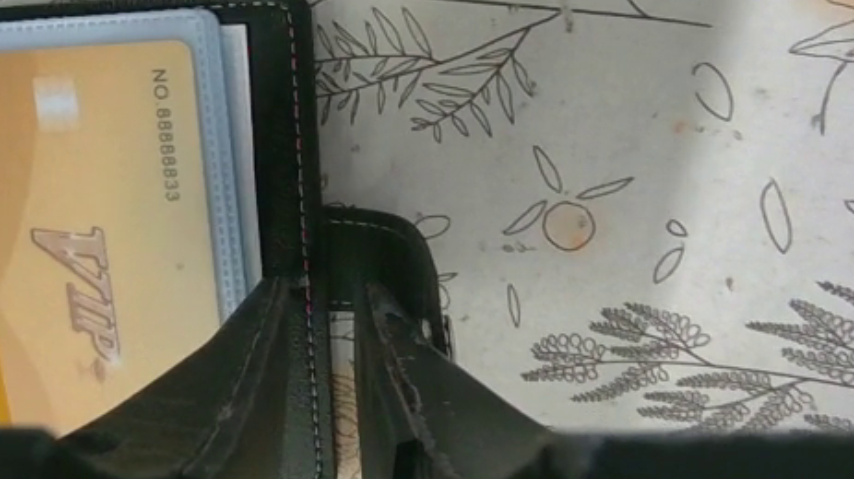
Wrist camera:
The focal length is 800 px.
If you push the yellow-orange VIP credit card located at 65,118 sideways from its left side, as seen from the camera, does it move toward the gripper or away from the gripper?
toward the gripper
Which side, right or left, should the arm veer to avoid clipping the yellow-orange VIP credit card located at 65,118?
right
